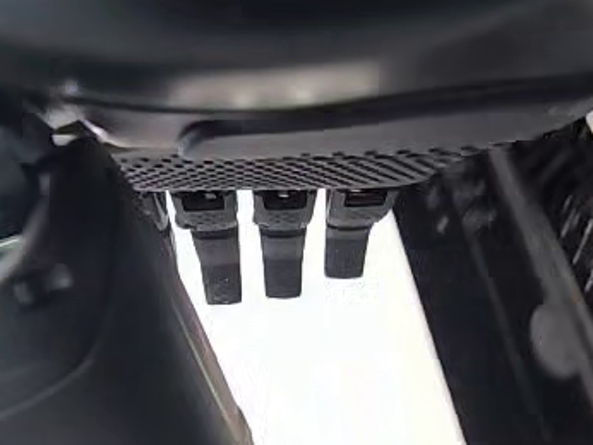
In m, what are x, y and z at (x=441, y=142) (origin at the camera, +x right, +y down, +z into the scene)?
(0.019, -0.011, 0.070)

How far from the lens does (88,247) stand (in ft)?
0.191

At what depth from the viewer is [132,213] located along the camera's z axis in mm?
65

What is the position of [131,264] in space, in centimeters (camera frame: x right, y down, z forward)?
(-2.1, 0.5, 6.3)

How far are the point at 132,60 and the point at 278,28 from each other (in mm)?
15

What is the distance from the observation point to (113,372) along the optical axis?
6.1 cm

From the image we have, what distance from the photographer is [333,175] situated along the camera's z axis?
0.280 feet

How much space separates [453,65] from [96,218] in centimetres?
4.3

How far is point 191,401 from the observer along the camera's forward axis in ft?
0.236

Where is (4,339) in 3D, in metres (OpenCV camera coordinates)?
(-0.031, 0.013, 0.054)

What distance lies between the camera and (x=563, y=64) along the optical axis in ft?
0.193

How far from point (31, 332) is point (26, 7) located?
1.30 inches

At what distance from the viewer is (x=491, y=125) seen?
67 millimetres

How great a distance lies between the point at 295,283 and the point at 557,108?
0.386 ft

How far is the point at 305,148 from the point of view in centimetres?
6.9

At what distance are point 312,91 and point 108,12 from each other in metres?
0.022

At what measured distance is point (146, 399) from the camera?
0.214 ft
